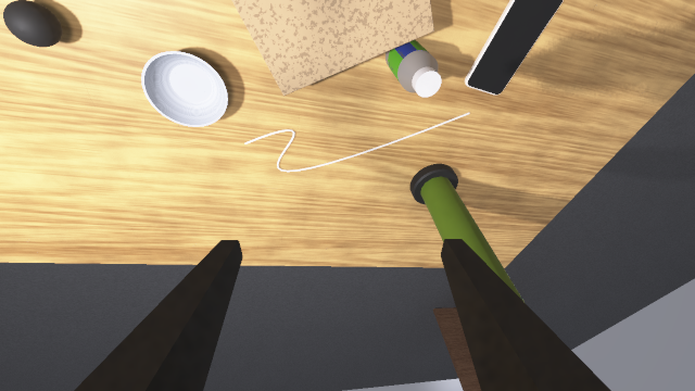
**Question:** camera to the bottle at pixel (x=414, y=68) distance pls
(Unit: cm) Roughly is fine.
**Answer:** Around 34 centimetres.

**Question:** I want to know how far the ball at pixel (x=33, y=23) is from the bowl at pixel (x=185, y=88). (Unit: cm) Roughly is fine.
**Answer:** Around 14 centimetres.

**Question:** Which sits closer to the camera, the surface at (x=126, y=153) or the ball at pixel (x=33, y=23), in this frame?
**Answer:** The ball at pixel (x=33, y=23).

